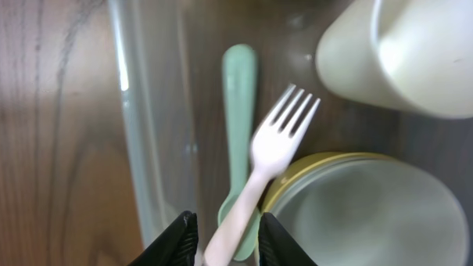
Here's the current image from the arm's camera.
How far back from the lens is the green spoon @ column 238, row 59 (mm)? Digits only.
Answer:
184
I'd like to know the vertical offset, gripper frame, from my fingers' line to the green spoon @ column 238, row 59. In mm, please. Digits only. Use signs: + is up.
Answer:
48
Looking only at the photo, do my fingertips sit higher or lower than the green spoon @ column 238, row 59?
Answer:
lower
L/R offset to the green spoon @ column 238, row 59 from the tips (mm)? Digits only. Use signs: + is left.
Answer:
-9
